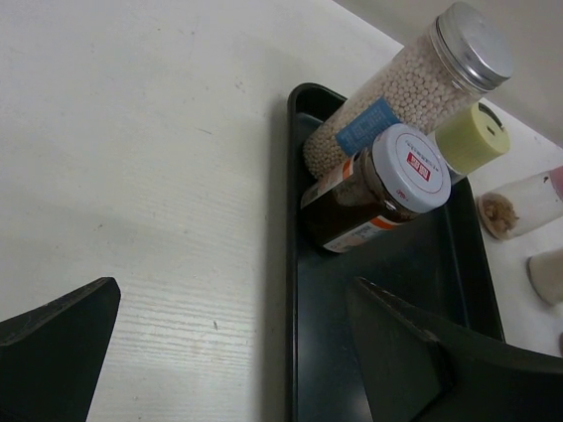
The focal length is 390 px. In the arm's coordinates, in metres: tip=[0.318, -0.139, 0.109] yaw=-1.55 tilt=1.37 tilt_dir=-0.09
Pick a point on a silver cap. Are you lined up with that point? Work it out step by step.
Silver cap: pixel (480, 54)
Going straight down, the gripper lands at: (151, 336)
Error right in the picture ≈ 0.129 m
Error up in the picture ≈ 0.146 m
Picture right, in the arm's axes = (cos(yaw), sin(yaw)) = (cos(-1.55), sin(-1.55)) = (0.021, -1.000)
Picture up, in the arm's axes = (-sin(yaw), cos(yaw)) = (1.000, 0.021)
Move = error right × picture right + error up × picture up = 0.129 × (0.021, -1.000) + 0.146 × (1.000, 0.021) = (0.149, -0.126) m
Goal = tip + move = (0.318, -0.139) + (0.149, -0.126) = (0.467, -0.265) m
Length of the move = √(0.149² + (-0.126)²) = 0.195 m
Lined up (within 0.02 m)? 0.195 ≥ 0.02, so no
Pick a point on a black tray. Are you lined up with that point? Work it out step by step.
Black tray: pixel (431, 262)
Going straight down, the gripper lands at: (151, 336)
Error right in the picture ≈ 0.269 m
Error up in the picture ≈ 0.100 m
Picture right, in the arm's axes = (cos(yaw), sin(yaw)) = (cos(-1.55), sin(-1.55)) = (0.021, -1.000)
Picture up, in the arm's axes = (-sin(yaw), cos(yaw)) = (1.000, 0.021)
Move = error right × picture right + error up × picture up = 0.269 × (0.021, -1.000) + 0.100 × (1.000, 0.021) = (0.106, -0.267) m
Goal = tip + move = (0.318, -0.139) + (0.106, -0.267) = (0.424, -0.406) m
Length of the move = √(0.106² + (-0.267)²) = 0.287 m
Lined up (within 0.02 m)? 0.287 ≥ 0.02, so no
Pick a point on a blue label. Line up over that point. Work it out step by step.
Blue label: pixel (378, 118)
Going straight down, the gripper lands at: (151, 336)
Error right in the picture ≈ 0.119 m
Error up in the picture ≈ 0.149 m
Picture right, in the arm's axes = (cos(yaw), sin(yaw)) = (cos(-1.55), sin(-1.55)) = (0.021, -1.000)
Picture up, in the arm's axes = (-sin(yaw), cos(yaw)) = (1.000, 0.021)
Move = error right × picture right + error up × picture up = 0.119 × (0.021, -1.000) + 0.149 × (1.000, 0.021) = (0.151, -0.116) m
Goal = tip + move = (0.318, -0.139) + (0.151, -0.116) = (0.469, -0.255) m
Length of the move = √(0.151² + (-0.116)²) = 0.190 m
Lined up before the move (within 0.02 m)? 0.190 ≥ 0.02, so no
